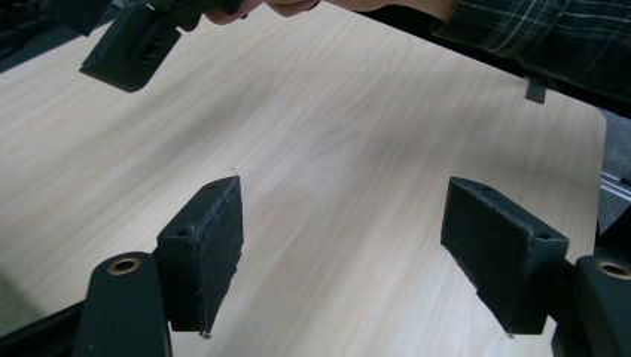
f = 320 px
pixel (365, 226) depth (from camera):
11.0 in
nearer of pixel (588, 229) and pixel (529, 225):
pixel (529, 225)
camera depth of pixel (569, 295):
2.6 in
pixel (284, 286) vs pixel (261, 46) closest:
pixel (284, 286)
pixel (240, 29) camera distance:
17.2 in
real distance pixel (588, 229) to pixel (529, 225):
12.0 in
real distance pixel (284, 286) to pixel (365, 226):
3.3 in
